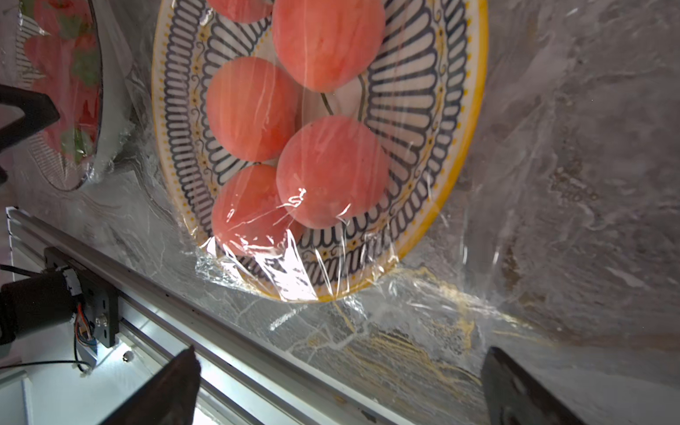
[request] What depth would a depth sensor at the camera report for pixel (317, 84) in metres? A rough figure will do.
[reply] Close to 0.13 metres.
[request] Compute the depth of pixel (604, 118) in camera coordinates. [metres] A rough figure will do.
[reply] I'd say 0.11 metres.
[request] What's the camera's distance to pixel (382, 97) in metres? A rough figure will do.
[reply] 0.14 metres.
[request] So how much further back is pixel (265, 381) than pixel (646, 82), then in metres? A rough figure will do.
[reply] That's about 0.13 metres.
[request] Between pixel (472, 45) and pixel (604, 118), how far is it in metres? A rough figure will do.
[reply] Estimated: 0.06 metres.
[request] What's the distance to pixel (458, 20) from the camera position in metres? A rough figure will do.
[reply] 0.11 metres.
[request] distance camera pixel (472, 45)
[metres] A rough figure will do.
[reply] I'd say 0.10 metres.
